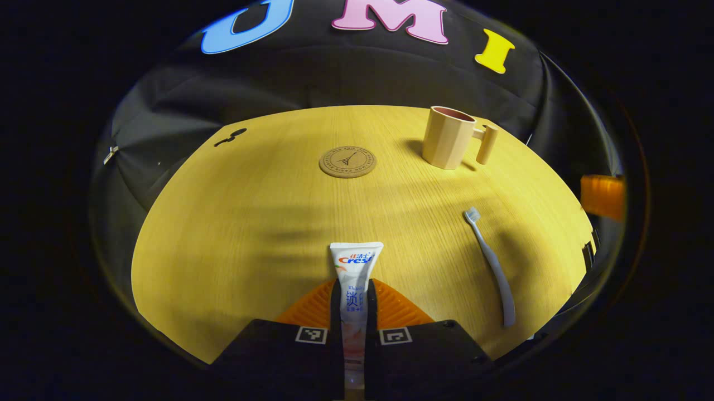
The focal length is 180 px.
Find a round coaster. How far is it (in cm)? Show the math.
Location: (348, 162)
Edges: (319, 162), (375, 162)
Apparent size = 375 - 319 = 56 px
Real size ≈ 9.1 cm
Depth = focal length · real size / apparent size = 180 · 9.1 / 56 = 29.2 cm
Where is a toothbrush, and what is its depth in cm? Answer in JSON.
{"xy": [472, 215], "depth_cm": 20.0}
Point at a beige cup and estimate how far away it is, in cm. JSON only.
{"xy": [452, 128], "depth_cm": 22.0}
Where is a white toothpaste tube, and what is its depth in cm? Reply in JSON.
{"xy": [355, 257], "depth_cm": 14.8}
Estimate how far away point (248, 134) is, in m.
0.387
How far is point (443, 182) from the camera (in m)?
0.256
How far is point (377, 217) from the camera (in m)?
0.209
